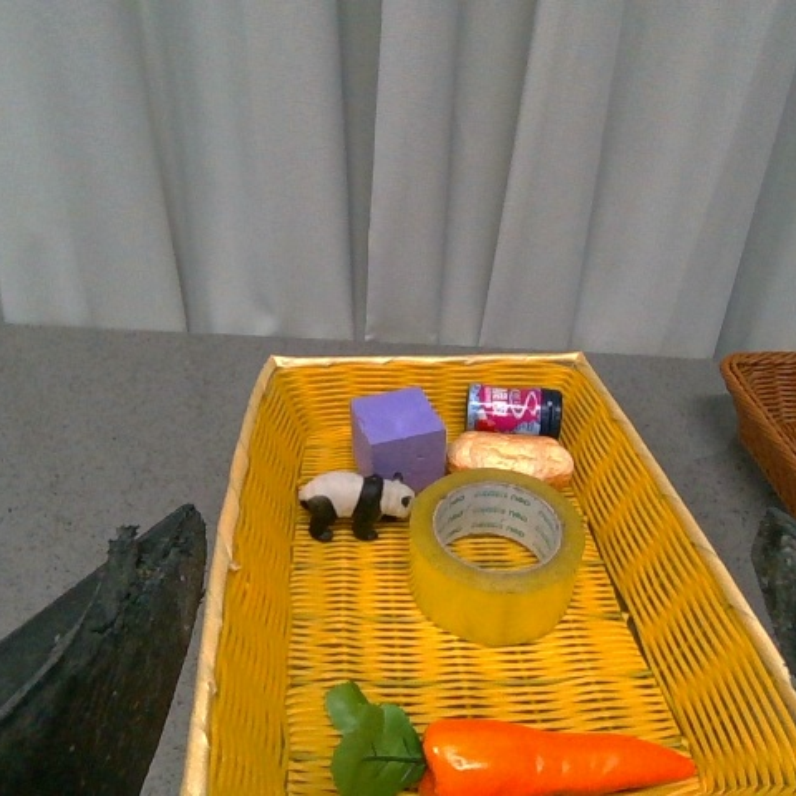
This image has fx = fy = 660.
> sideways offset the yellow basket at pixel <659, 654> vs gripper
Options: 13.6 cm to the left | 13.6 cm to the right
13.6 cm to the right
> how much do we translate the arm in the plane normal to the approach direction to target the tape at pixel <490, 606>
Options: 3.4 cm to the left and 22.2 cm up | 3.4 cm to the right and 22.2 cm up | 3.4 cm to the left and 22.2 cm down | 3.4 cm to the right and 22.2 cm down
3.4 cm to the right and 22.2 cm down
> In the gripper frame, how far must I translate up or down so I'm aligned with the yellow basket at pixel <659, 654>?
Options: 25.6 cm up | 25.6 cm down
25.6 cm down
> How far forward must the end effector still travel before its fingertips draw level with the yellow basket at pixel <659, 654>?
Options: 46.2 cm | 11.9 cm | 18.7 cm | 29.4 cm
18.7 cm
